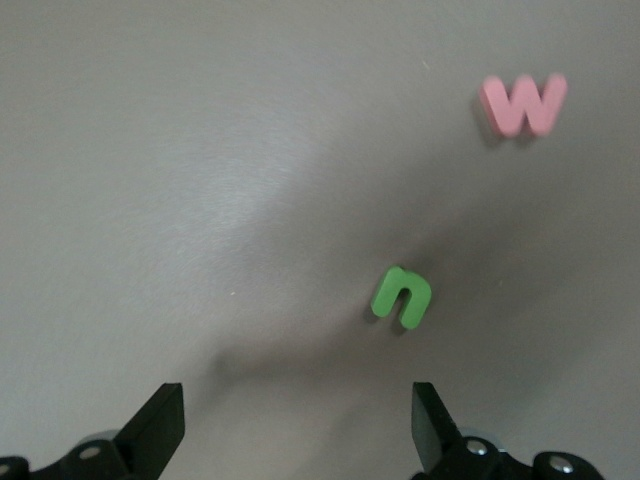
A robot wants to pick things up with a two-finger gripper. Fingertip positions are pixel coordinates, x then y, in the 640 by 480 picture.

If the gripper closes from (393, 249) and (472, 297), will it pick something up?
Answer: No

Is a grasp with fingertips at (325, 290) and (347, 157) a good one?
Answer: No

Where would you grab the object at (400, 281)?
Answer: [[356, 274], [444, 314]]

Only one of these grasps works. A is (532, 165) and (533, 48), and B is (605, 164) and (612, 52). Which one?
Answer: A

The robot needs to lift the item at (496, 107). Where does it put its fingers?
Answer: [[506, 162], [530, 50]]

